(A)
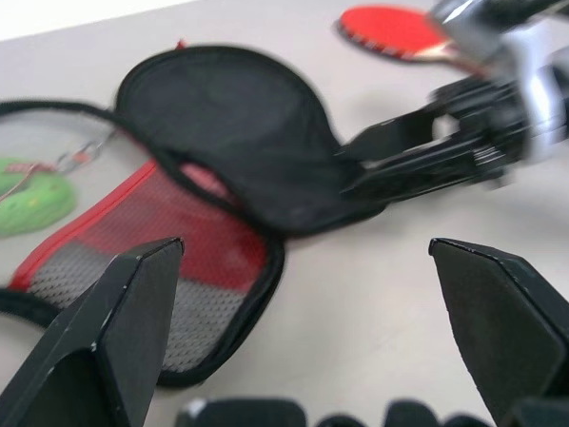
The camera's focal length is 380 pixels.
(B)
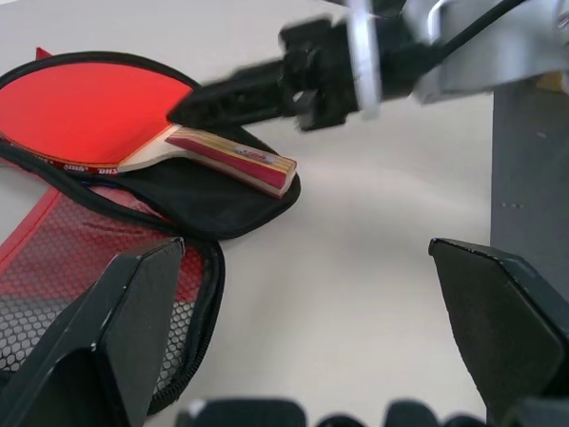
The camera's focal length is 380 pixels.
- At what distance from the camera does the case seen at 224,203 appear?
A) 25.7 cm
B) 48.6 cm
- A
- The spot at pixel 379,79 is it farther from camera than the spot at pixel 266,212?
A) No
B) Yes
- A
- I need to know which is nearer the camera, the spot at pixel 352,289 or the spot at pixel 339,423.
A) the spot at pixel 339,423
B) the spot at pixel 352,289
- A
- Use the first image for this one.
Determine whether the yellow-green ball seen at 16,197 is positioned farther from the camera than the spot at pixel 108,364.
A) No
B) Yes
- B
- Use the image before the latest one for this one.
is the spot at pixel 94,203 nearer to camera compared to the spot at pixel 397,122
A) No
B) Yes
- B
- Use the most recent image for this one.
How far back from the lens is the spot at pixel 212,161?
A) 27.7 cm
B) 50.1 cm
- A
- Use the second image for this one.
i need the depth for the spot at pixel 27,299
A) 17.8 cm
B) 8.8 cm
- A
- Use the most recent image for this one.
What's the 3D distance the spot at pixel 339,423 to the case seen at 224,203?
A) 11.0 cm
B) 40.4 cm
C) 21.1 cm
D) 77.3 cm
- C
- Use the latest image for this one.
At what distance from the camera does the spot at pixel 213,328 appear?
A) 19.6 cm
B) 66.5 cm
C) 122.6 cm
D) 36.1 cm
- A
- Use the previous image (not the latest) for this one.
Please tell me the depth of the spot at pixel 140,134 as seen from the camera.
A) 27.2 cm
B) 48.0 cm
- A
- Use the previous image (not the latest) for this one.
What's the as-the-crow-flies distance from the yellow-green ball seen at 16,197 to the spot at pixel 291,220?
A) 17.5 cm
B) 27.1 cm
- A
